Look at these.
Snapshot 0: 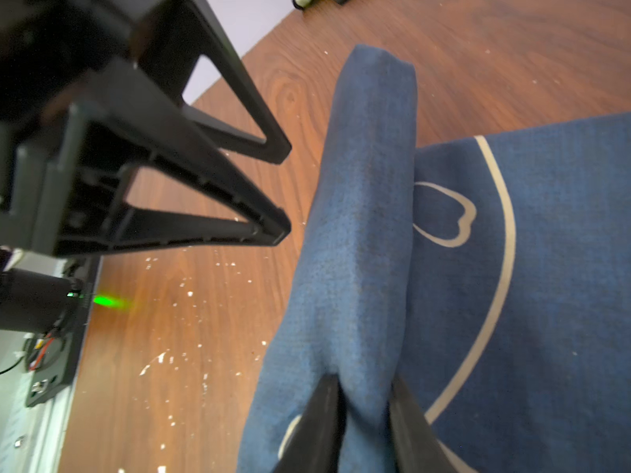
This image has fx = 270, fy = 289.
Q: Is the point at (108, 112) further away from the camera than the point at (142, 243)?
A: No
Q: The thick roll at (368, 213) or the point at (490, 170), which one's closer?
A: thick roll at (368, 213)
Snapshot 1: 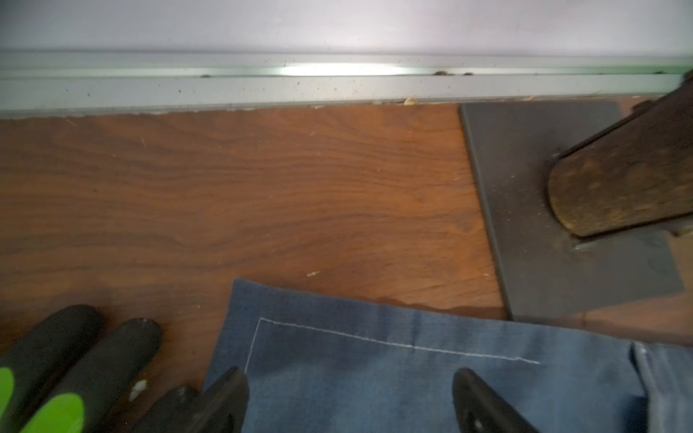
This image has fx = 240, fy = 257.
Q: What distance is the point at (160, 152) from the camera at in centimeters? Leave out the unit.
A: 14.1
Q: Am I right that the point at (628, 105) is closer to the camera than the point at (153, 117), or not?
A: No
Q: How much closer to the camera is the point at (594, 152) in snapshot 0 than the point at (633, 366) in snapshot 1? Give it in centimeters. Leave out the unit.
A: 3.8
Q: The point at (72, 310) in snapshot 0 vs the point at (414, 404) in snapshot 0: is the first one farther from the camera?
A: Yes
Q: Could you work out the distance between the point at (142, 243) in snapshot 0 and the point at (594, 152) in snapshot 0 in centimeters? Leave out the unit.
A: 20.9
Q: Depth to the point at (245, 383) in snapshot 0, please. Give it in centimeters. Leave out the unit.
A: 19.0
